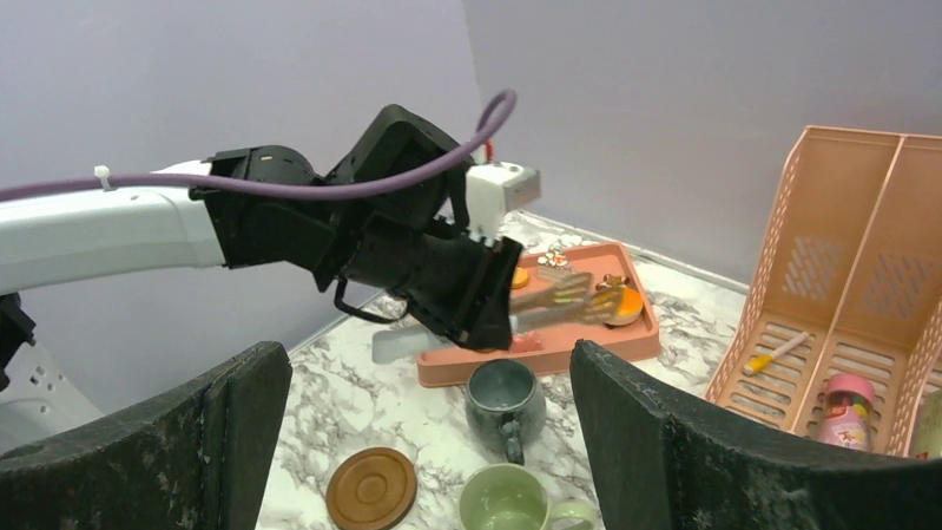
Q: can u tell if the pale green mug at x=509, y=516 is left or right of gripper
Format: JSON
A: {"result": "right"}
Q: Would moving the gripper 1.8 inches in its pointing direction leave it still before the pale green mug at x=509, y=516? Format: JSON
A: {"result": true}
